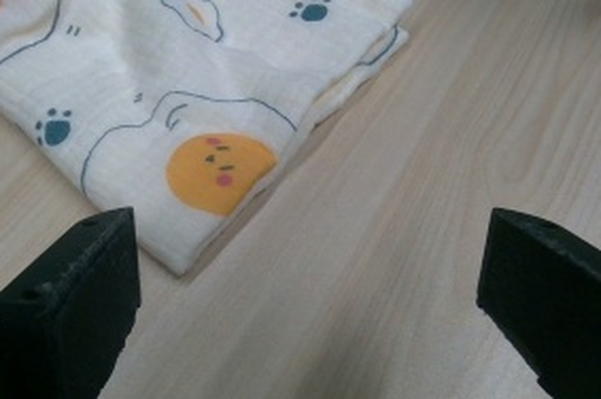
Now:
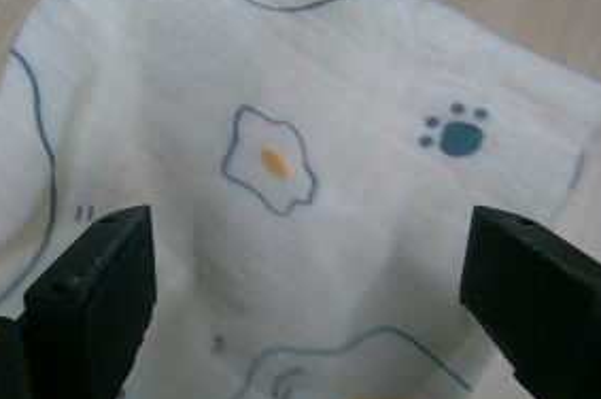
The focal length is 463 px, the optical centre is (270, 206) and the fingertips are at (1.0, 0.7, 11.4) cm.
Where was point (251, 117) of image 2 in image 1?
out of view
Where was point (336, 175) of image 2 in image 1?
[235, 29]
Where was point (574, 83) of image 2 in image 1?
out of view
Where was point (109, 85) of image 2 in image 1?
out of view
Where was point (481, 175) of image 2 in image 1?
[324, 29]
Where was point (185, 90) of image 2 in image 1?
out of view
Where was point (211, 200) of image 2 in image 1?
[150, 14]
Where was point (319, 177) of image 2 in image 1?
[225, 31]
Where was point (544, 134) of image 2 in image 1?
[365, 12]
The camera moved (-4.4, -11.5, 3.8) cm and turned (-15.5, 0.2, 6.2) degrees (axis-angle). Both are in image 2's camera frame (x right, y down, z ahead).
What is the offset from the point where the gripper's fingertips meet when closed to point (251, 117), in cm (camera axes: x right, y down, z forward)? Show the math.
Same point in image 1: out of view, so can't triangulate
Depth ≈ 13.3 cm
Right of the camera = (x − centre x) × depth ÷ focal length = (251 − 270) × 13.3 ÷ 463 = -0.5 cm
Down from the camera = (y − centre y) × depth ÷ focal length = (117 − 206) × 13.3 ÷ 463 = -2.6 cm
From the fingertips = (right, down, depth) − fingertips = (-0.5, -2.6, 13.3) − (1.0, 0.7, 11.4) = (-1.5, -3.3, 1.9) cm
Between the fingers? no
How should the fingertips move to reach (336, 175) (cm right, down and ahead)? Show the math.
Same point in image 1: (235, 29)
Lens distortion: small
Without the rotation = (235, 29) rotated by (15.5, -0.2, -6.2) degrees = (198, -129)
Parallax in y = -129 − 175 = -304 px
Pixels from centre = -129 − 206 = -335 px
Depth = (focal length × move down − pixels from centre × move ahead) ÷ parallax = (463 × (-11.5) − (-335) × 3.8) ÷ (-304) = (-5324.5 − (-1273)) ÷ (-304) = -4051.5 ÷ (-304) = 13.3 cm
Right of the camera = (x − centre x) × depth ÷ focal length = (336 − 270) × 13.3 ÷ 463 = 1.9 cm
Down from the camera = (y − centre y) × depth ÷ focal length = (175 − 206) × 13.3 ÷ 463 = -0.9 cm
From the fingertips = (right, down, depth) − fingertips = (1.9, -0.9, 13.3) − (1.0, 0.7, 11.4) = (0.9, -1.6, 1.9) cm
Between the fingers? no
